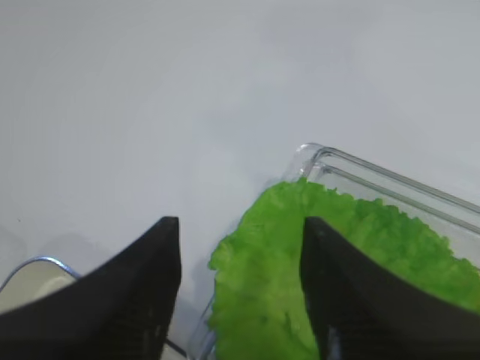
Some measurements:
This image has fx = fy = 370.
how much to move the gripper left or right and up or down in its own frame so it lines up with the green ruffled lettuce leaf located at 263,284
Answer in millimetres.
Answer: Right by 11 mm and down by 52 mm.
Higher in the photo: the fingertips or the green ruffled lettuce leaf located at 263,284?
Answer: The fingertips.
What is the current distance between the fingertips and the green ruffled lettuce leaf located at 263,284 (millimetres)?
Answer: 69 mm.
